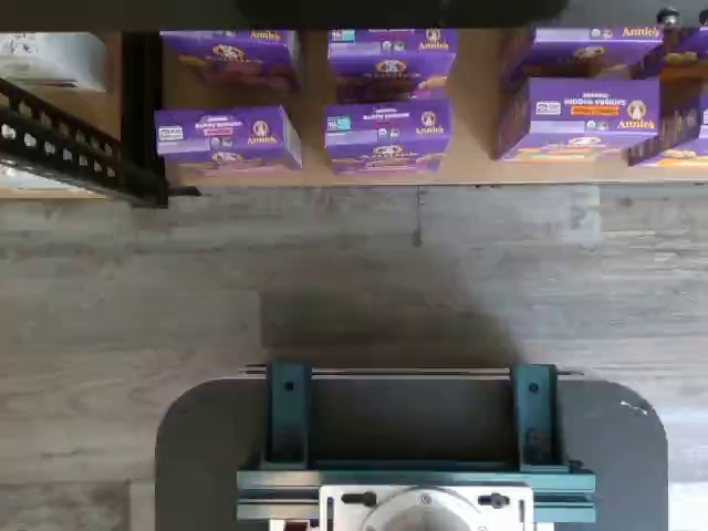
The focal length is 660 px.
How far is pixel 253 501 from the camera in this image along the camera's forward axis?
61.2 cm

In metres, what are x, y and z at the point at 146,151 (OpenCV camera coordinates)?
(-0.287, -0.167, 0.887)

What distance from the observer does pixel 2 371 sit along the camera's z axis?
102.6 centimetres

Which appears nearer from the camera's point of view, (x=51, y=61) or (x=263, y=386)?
(x=263, y=386)

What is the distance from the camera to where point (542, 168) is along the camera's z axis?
0.93 meters

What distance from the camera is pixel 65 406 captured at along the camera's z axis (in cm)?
102.4

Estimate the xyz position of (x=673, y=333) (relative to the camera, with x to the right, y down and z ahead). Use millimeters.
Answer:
(459, 83, 996)

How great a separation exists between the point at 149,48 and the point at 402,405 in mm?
586

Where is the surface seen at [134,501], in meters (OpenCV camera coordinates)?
(-0.348, 0.340, 1.020)

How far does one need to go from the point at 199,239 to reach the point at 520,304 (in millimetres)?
495

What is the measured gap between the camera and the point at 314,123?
0.93 m

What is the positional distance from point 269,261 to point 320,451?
1.335 feet

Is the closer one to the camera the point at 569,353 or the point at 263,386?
the point at 263,386

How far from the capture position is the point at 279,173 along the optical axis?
3.069 feet

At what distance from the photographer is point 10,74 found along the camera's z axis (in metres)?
0.82

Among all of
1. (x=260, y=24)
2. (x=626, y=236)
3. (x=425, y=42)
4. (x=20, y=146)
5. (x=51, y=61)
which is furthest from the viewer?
(x=626, y=236)

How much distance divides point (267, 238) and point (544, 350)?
17.75 inches

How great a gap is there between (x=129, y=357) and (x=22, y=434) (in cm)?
20.3

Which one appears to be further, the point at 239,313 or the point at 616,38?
the point at 239,313

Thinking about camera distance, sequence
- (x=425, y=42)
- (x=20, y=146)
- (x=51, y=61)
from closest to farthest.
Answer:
(x=20, y=146) < (x=425, y=42) < (x=51, y=61)

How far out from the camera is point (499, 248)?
3.286ft

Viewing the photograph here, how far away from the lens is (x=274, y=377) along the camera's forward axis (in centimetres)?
64.8

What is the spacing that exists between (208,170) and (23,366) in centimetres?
43.5
